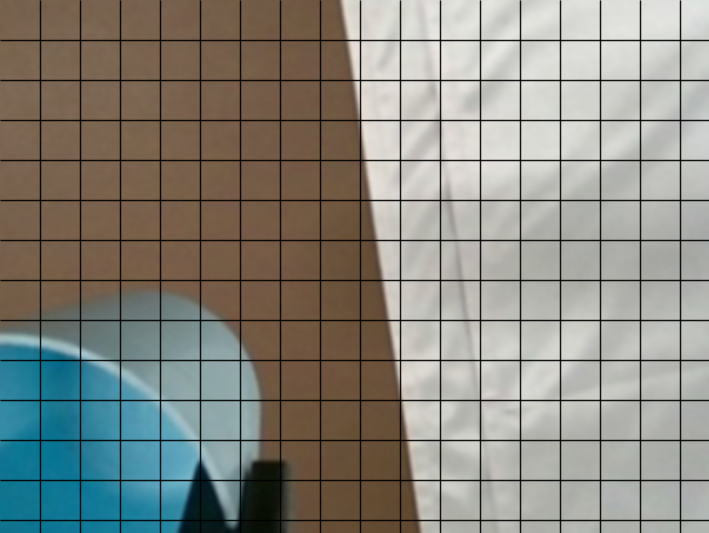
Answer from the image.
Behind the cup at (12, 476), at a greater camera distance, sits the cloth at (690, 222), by 0.28 metres.
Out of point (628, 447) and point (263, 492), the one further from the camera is point (628, 447).
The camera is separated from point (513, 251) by 0.48 metres.
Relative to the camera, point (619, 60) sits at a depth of 0.46 metres.
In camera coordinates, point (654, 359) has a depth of 0.49 metres.
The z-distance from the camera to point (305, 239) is 0.48 metres.
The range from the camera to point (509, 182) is 0.47 metres.
